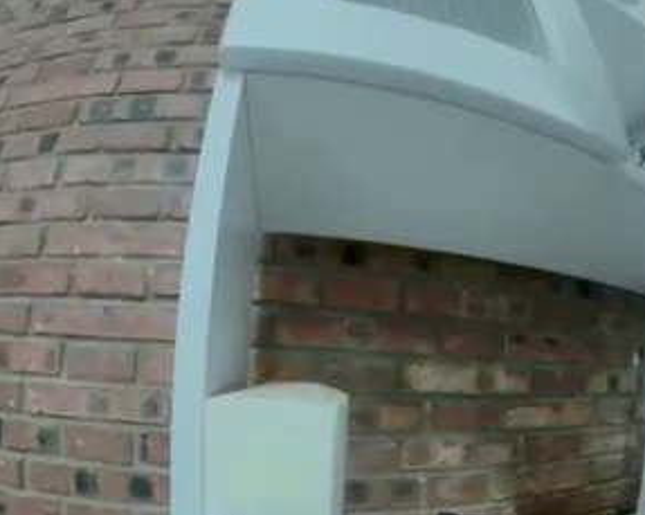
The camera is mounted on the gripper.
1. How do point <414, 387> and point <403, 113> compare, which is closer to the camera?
point <403, 113>
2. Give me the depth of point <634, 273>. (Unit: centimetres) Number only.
41.9
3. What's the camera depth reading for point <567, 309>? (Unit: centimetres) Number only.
53.0
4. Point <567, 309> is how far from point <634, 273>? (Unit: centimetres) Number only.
14.0
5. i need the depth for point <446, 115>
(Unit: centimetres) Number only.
22.2
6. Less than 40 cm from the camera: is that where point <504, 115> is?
Yes
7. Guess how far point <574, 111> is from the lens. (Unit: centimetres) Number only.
21.0
